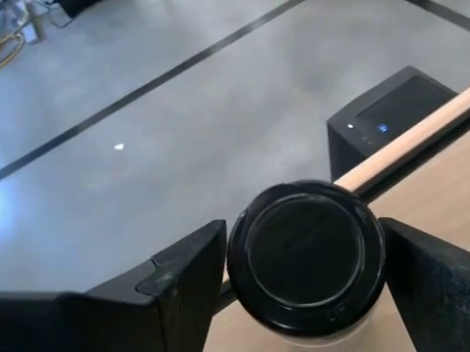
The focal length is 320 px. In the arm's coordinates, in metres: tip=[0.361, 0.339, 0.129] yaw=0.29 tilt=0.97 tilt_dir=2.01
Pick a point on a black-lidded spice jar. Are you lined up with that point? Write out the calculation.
Black-lidded spice jar: at (306, 256)
Where the gripper would land, going straight down: (298, 233)
Offset right in the picture ≈ 0.004 m
Offset up in the picture ≈ -0.016 m
Picture right, in the arm's axes = (cos(yaw), sin(yaw)) = (cos(0.29), sin(0.29)) = (0.958, 0.286)
Picture up, in the arm's axes = (-sin(yaw), cos(yaw)) = (-0.286, 0.958)
Move = offset right × picture right + offset up × picture up = 0.004 × (0.958, 0.286) + (-0.016) × (-0.286, 0.958) = (0.008, -0.014) m
Target = tip + move = (0.361, 0.339) + (0.008, -0.014) = (0.369, 0.325) m
Distance to move = √(0.008² + (-0.014)²) = 0.016 m
Lined up (within 0.02 m)? 0.016 < 0.02, so yes
